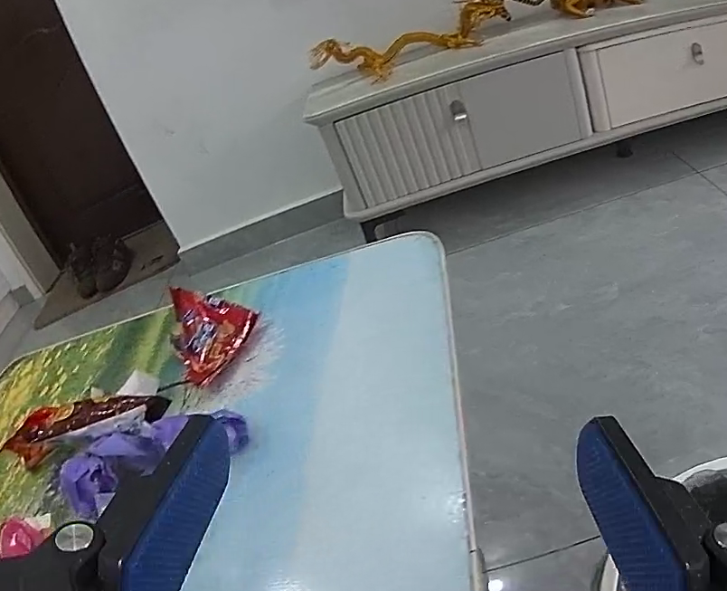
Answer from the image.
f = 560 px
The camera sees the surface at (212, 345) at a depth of 44 cm.
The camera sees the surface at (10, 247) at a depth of 215 cm.
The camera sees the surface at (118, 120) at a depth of 149 cm.
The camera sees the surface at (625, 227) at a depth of 114 cm.
